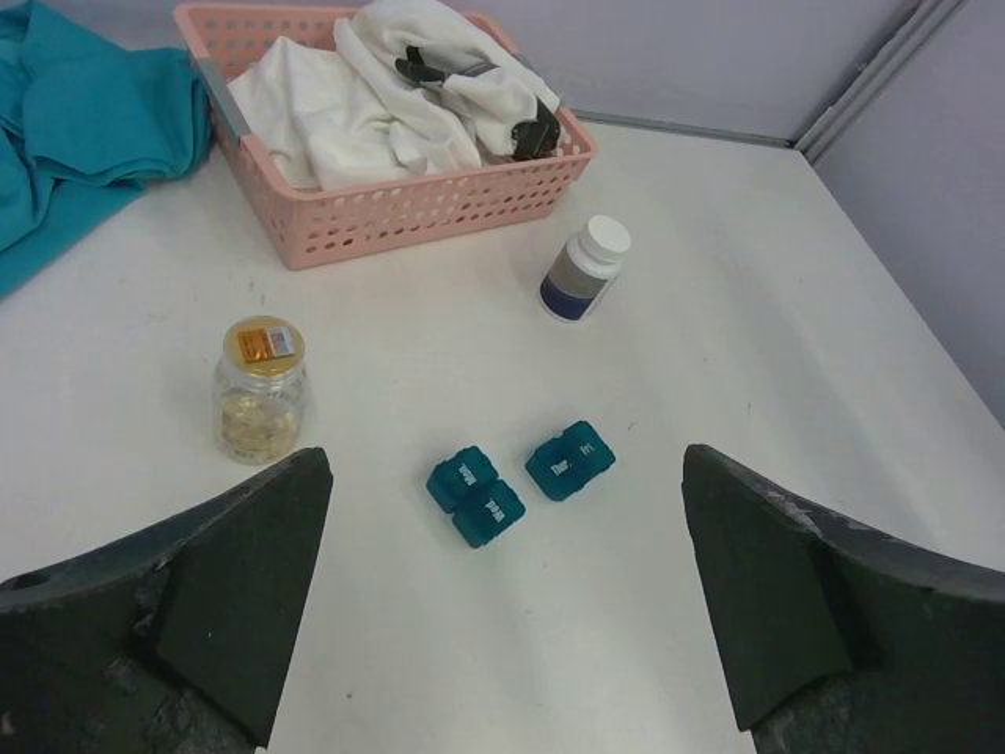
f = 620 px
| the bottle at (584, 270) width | 0.048 m |
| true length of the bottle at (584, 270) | 0.092 m |
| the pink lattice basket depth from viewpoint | 0.427 m |
